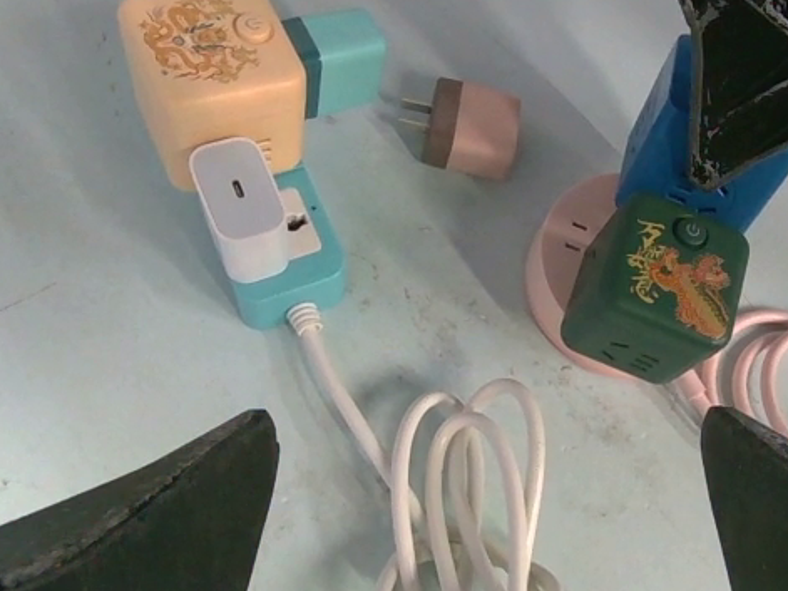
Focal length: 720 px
Q1. In a photo editor, should I drag the teal block at pixel (340,42) right or left to bring it horizontally closer to the blue cube socket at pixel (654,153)?
A: right
B: left
A1. A

Q2. In the camera image, which one lacks the other on its left side: the teal block at pixel (340,42) or the blue cube socket?
A: the blue cube socket
B: the teal block
A2. B

Q3. If you faced the camera, which of your ears, left or right, would be farther from the white plug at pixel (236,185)?
A: right
B: left
A3. B

Q4. To close the horizontal gap between the white plug and the gripper by moving only the gripper, should it be shifted left or right?
A: right
B: left
A4. B

